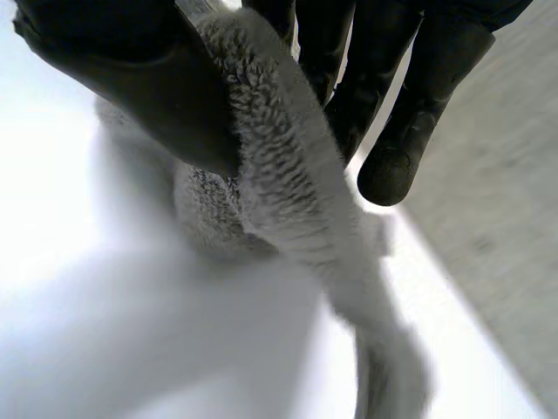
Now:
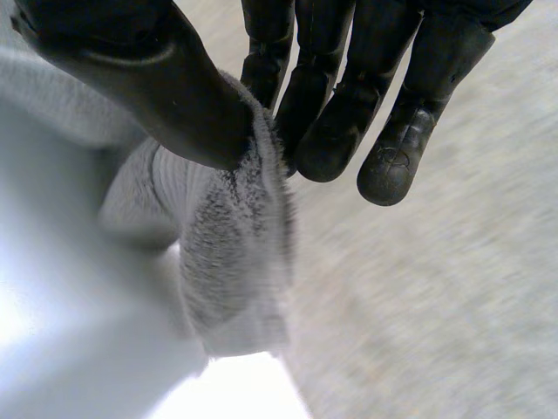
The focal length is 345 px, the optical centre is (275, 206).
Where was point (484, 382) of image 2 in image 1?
out of view
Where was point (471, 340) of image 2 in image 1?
out of view
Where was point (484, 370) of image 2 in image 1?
out of view
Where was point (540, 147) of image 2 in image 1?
out of view
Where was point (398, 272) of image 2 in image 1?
out of view
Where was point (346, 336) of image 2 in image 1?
out of view
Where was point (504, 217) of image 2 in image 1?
out of view
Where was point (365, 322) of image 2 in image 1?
out of view
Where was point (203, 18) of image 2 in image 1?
out of view
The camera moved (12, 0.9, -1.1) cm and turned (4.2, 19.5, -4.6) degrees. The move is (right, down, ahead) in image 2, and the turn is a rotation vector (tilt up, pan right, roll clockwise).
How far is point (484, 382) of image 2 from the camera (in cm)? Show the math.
In image 1: out of view, so can't triangulate
Depth ≈ 46.7 cm
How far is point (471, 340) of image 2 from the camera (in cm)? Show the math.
In image 1: out of view, so can't triangulate
Depth ≈ 47.7 cm
